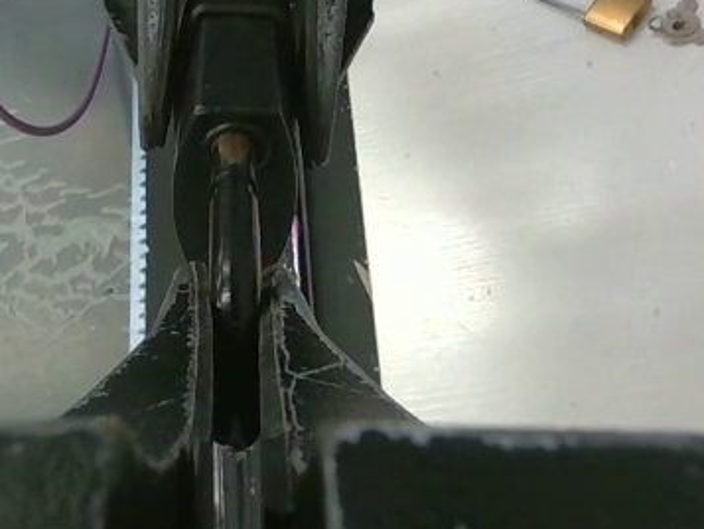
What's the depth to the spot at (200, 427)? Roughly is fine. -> about 8 centimeters
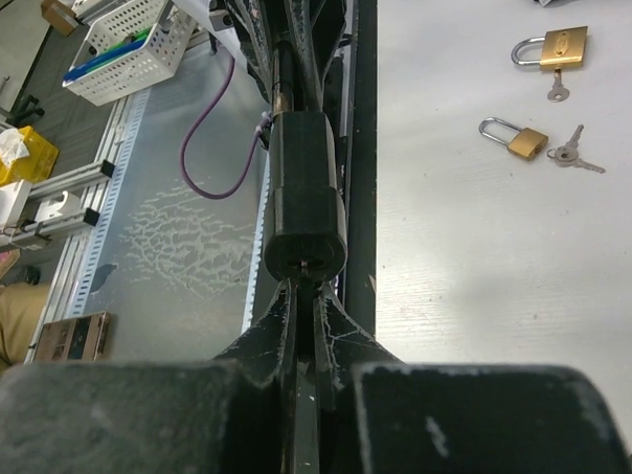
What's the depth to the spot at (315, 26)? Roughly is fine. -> about 20 centimeters
